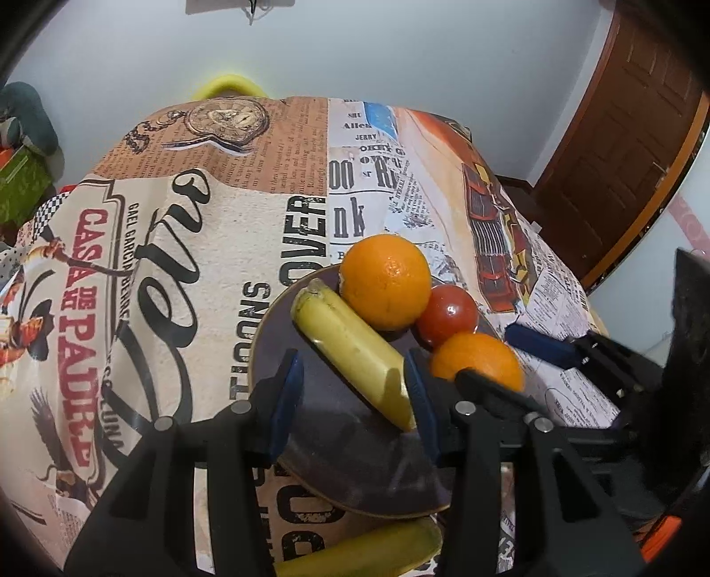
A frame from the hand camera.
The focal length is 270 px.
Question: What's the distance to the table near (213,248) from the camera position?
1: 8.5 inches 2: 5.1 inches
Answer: 1: 8.5 inches

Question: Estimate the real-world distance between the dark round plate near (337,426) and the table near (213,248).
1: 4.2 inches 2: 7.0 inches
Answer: 2: 7.0 inches

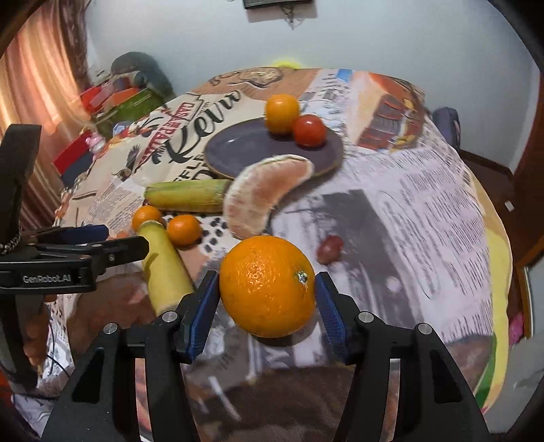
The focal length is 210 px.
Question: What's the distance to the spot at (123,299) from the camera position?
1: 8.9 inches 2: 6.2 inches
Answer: 2: 6.2 inches

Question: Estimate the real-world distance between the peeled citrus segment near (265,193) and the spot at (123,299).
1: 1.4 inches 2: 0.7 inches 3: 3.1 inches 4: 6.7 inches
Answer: 4: 6.7 inches

